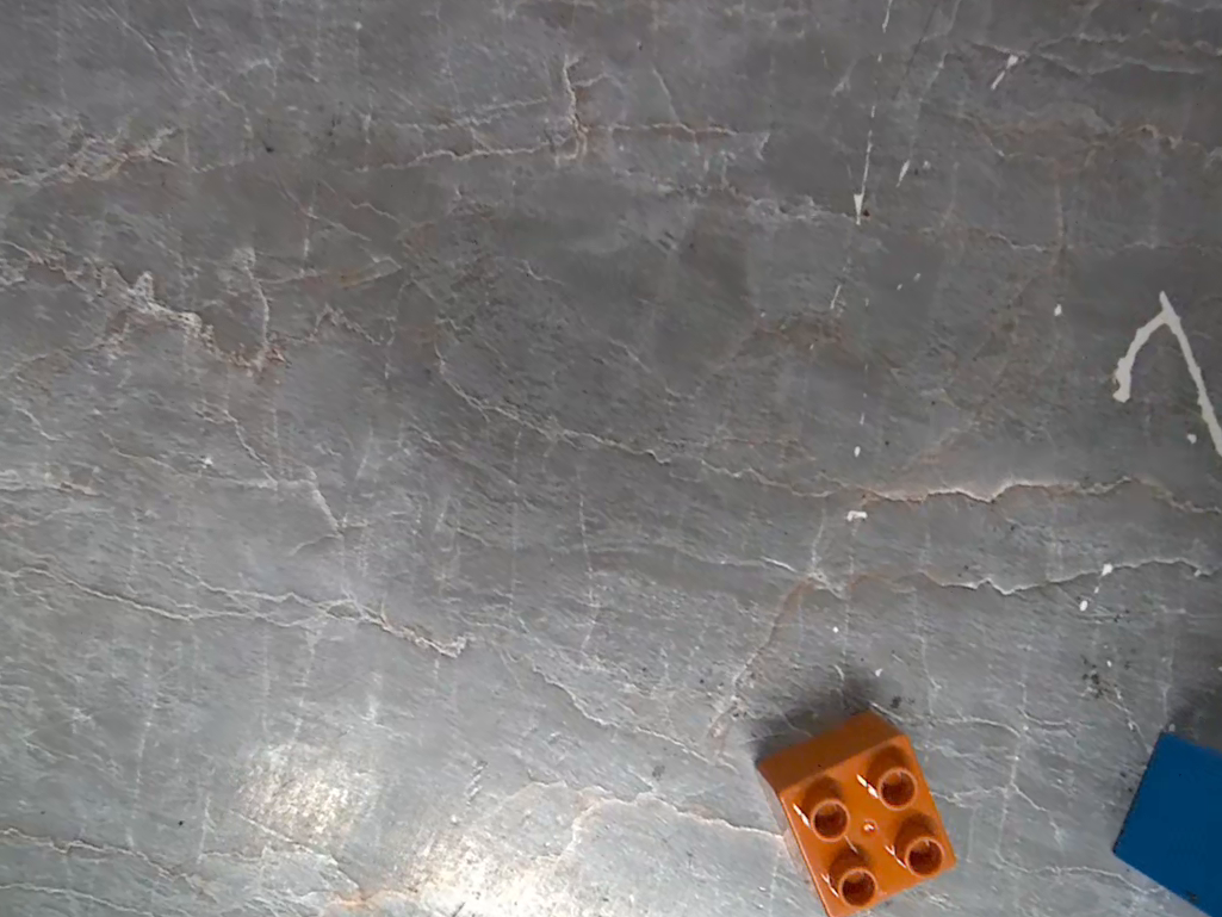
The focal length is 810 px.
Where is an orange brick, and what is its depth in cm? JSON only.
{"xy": [849, 780], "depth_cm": 18.1}
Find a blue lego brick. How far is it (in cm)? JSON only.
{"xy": [1207, 835], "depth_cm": 17.8}
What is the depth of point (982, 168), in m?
0.188
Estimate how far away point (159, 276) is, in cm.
19.1
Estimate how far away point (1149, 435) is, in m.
0.192
